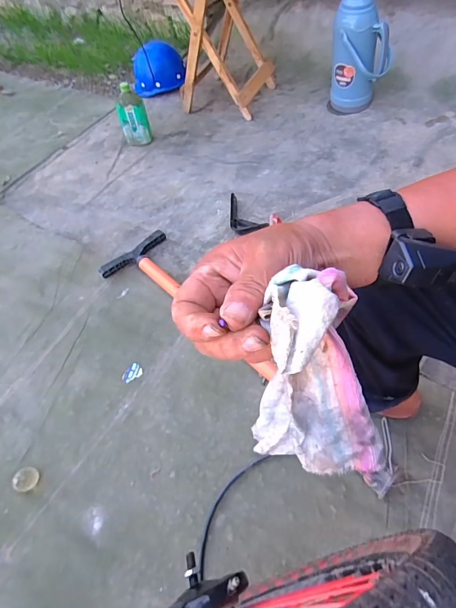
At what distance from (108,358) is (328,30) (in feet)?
5.530

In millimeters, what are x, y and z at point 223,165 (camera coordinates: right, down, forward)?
(-7, -489, 1223)

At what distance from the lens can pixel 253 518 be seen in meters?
0.691

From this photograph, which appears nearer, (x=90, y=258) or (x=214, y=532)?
(x=214, y=532)

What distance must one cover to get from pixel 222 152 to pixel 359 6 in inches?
24.71

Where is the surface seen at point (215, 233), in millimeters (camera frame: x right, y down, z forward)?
(-27, -214, 1057)

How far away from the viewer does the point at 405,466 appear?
0.687m

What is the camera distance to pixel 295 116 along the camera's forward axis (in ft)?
4.464

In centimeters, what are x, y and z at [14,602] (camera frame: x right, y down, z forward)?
(-32.9, 46.8, 69.3)

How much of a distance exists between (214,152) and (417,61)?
92.7 cm

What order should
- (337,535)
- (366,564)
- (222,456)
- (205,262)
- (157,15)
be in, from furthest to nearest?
(157,15), (222,456), (337,535), (366,564), (205,262)

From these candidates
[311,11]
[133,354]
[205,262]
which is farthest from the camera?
[311,11]

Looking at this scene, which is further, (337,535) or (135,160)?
(135,160)

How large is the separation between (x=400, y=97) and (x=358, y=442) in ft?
4.838

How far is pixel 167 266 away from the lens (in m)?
1.025

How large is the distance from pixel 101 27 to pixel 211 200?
65.33 inches

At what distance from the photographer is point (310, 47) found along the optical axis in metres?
1.565

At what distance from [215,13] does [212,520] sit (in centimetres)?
213.6

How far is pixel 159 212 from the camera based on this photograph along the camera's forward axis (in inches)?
45.75

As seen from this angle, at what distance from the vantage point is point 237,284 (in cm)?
22.5

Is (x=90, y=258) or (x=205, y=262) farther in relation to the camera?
(x=90, y=258)

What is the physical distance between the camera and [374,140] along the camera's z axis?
117.8 centimetres

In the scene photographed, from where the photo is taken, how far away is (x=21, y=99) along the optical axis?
1669 millimetres
